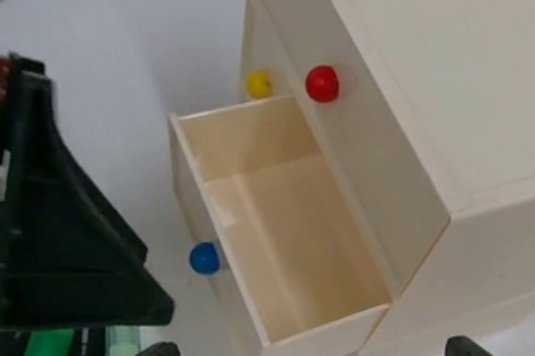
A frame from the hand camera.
[request] A caption banner slides in from one edge of the photo. From which edge, bottom or top, must it come to cover the small red knob located at (322, 80) before the blue knob located at (204, 254)?
[reply] top
[request] Cropping away the upper part of the picture bit by bit, which of the blue knob located at (204, 254) or the small red knob located at (322, 80) is the last to remain?
[reply] the blue knob
